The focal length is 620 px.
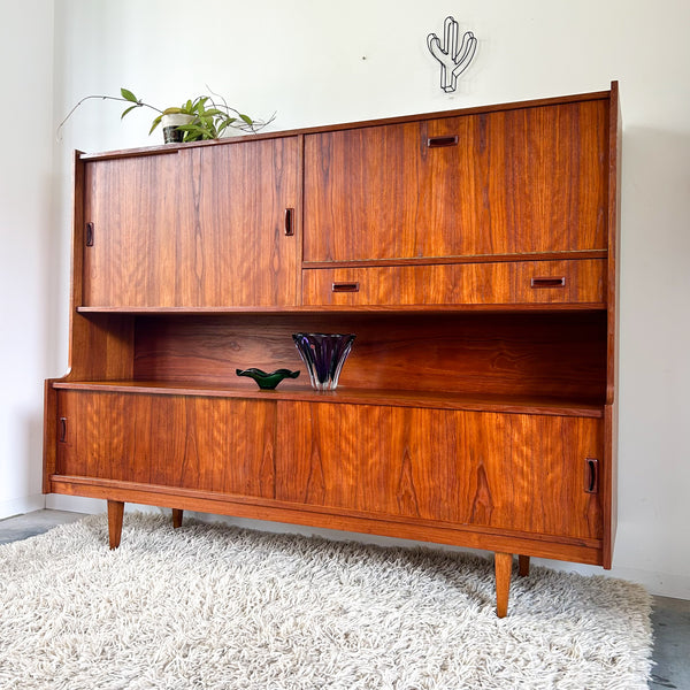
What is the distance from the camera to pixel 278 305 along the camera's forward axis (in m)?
1.88

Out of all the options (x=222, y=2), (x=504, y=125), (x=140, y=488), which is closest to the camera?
(x=504, y=125)

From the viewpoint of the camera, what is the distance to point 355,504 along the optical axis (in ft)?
5.62

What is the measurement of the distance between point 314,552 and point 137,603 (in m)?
0.61

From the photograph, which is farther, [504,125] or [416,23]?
[416,23]

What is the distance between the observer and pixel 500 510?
1.56 m

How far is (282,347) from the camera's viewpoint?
2.24m

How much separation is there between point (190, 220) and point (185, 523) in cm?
115

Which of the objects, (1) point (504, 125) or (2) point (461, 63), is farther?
(2) point (461, 63)

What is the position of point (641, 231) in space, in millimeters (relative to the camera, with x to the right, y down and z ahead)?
(889, -340, 1870)

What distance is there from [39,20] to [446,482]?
100 inches

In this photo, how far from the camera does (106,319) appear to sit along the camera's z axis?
2285 millimetres

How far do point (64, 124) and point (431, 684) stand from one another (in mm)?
2582

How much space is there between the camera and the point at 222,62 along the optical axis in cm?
241

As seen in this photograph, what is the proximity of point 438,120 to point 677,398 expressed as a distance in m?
1.07

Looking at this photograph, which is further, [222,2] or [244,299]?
[222,2]

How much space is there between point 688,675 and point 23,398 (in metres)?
2.49

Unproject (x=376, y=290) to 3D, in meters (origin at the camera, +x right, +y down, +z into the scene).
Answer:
(0.09, -0.16, 1.77)

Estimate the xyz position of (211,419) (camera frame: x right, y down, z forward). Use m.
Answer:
(-0.41, 0.23, 1.89)

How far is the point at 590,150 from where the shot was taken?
156cm

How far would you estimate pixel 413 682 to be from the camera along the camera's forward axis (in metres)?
1.25

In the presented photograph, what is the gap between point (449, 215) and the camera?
5.56 feet

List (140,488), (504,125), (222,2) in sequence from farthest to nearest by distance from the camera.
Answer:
(222,2)
(140,488)
(504,125)
